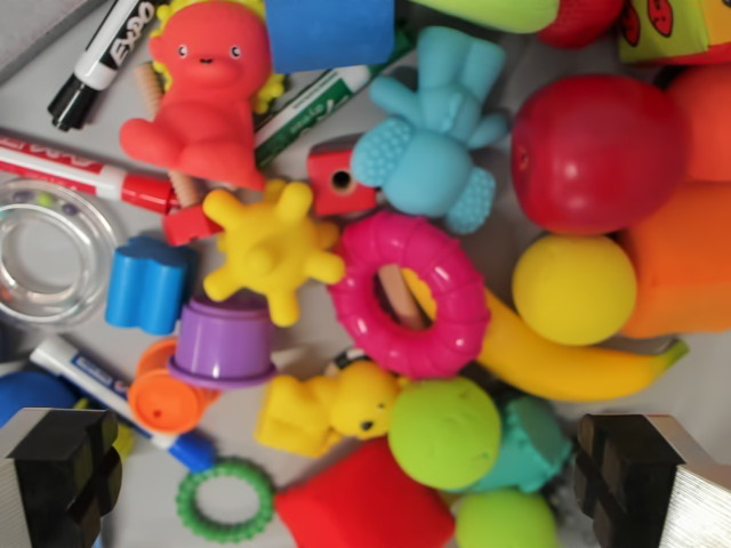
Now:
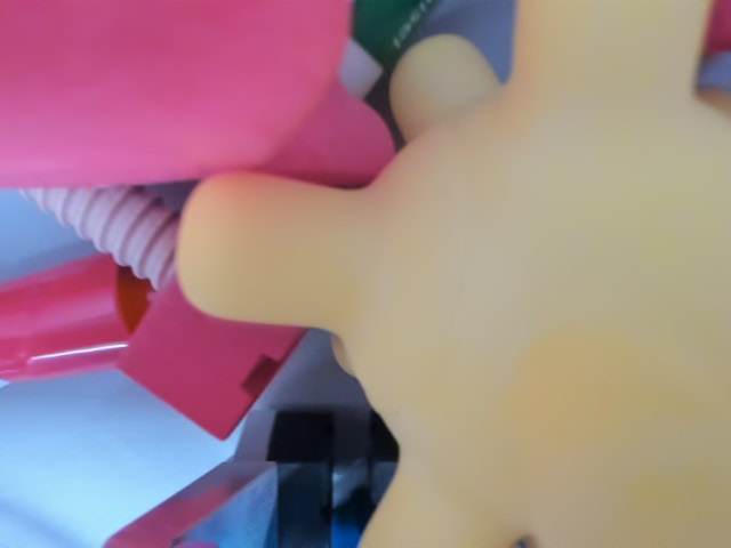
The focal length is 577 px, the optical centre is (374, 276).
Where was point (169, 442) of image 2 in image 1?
[144, 219]
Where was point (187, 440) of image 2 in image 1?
[150, 220]
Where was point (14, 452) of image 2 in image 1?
[93, 201]
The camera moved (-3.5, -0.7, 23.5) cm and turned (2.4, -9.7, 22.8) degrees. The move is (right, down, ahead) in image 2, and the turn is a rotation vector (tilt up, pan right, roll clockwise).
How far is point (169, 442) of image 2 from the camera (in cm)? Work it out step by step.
Same point in image 1: (144, 219)
Lens distortion: small
With the camera's turn undone = (144, 219) rotated by (-2.4, 9.7, -22.8) degrees = (250, 315)
Disparity in y = 315 - 442 = -127 px
Pixels from centre = 315 - 276 = 39 px
Depth = (focal length · move down - pixels from centre · move ahead) / disparity = (577 · (-0.7) - 39 · 23.5) / (-127) = (-403.9 - 916.5) / (-127) = -1320.4 / (-127) = 10.4 cm
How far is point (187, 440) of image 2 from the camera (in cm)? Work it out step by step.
Same point in image 1: (150, 220)
Lens distortion: small
With the camera's turn undone = (150, 220) rotated by (-2.4, 9.7, -22.8) degrees = (255, 314)
Disparity in y = 314 - 440 = -126 px
Pixels from centre = 314 - 276 = 38 px
Depth = (focal length · move down - pixels from centre · move ahead) / disparity = (577 · (-0.7) - 38 · 23.5) / (-126) = (-403.9 - 893) / (-126) = -1296.9 / (-126) = 10.3 cm
